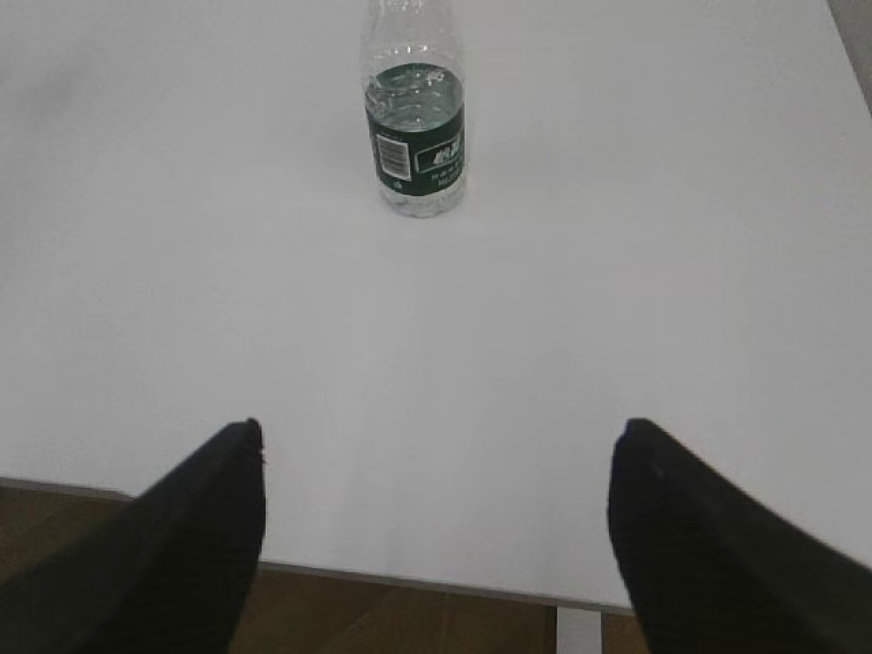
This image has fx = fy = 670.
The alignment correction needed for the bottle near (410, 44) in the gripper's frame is 1 centimeter to the left and 5 centimeters up.
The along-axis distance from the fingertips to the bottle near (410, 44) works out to 28 centimeters.
